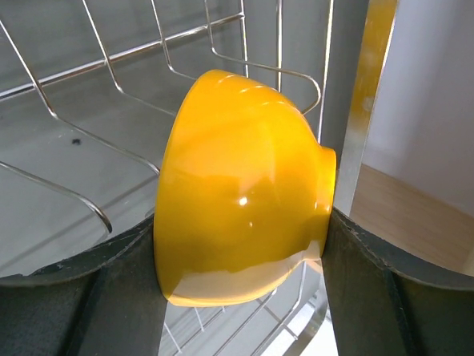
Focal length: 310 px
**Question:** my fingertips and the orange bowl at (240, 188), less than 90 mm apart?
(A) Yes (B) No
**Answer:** (A)

